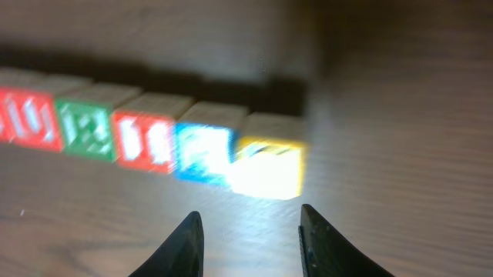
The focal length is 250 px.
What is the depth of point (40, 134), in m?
0.13
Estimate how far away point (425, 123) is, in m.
0.12
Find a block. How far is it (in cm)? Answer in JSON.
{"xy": [144, 118], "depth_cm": 11.4}
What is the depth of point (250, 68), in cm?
12.6
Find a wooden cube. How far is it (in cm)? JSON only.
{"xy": [208, 126], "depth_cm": 11.1}
